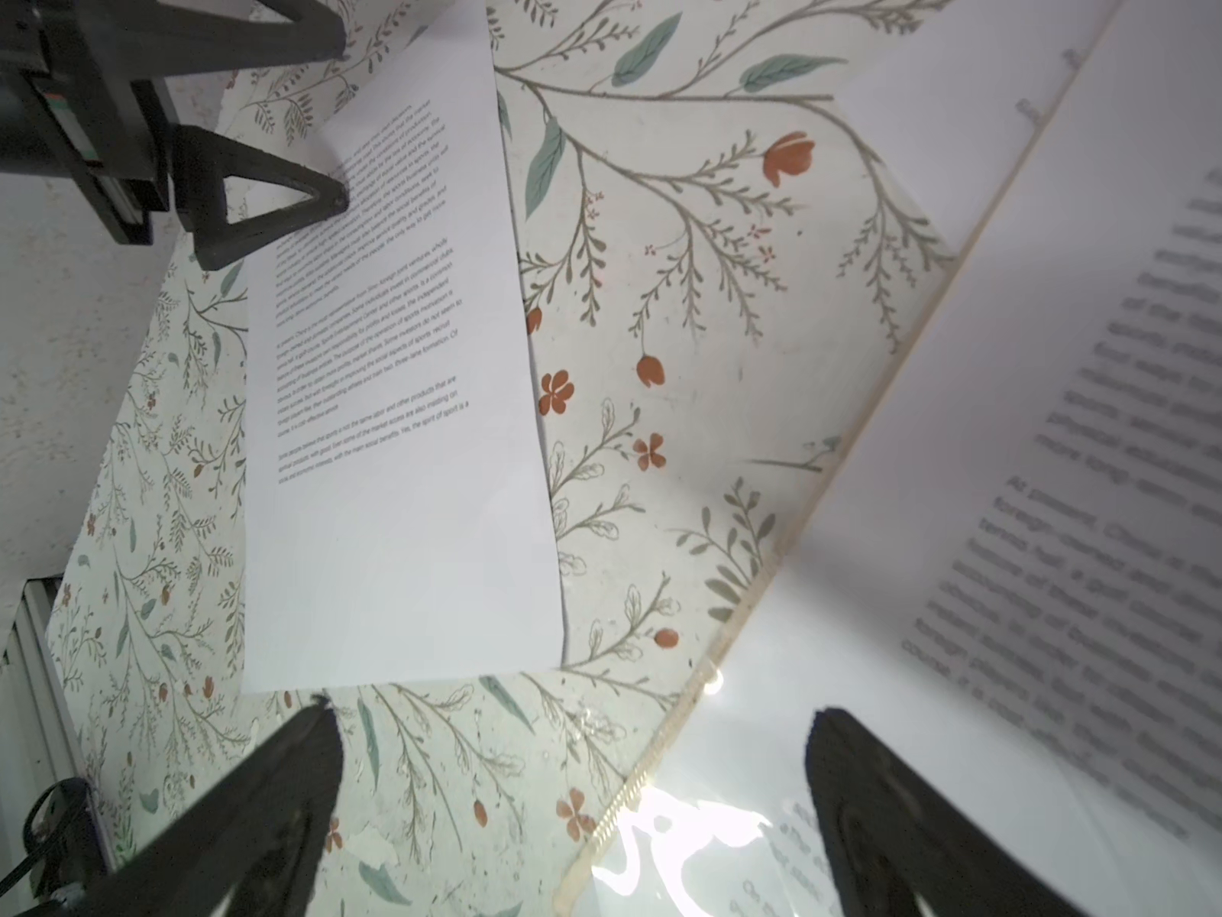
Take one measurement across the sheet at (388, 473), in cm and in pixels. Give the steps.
True size ~ 29.6 cm
Opposite edges: (361, 92), (404, 679)
Size in the image = sqrt((404 - 361)**2 + (679 - 92)**2) = 589 px
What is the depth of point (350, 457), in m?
0.256
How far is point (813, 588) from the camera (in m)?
0.140
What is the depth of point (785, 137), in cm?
16.3
